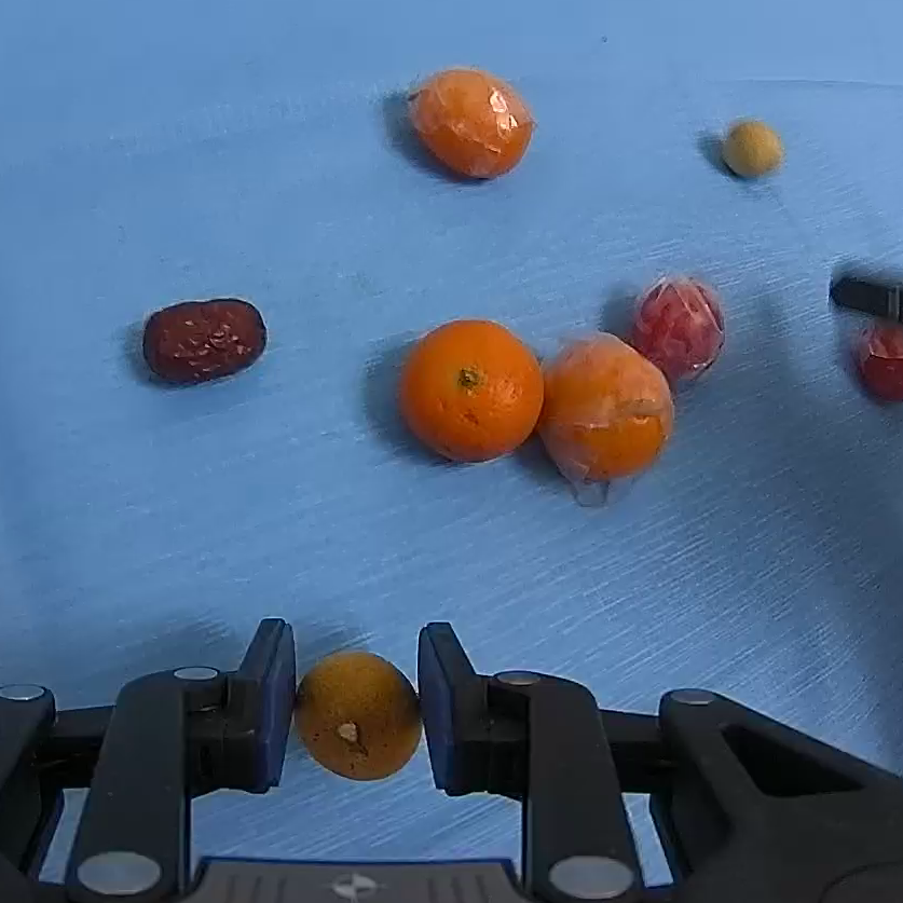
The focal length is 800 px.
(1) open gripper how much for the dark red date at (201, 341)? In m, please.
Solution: 0.020m
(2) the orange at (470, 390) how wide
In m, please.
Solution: 0.037m
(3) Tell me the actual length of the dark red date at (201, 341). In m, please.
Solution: 0.032m
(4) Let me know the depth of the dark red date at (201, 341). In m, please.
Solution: 0.200m
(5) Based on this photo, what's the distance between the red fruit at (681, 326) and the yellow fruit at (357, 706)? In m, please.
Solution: 0.158m
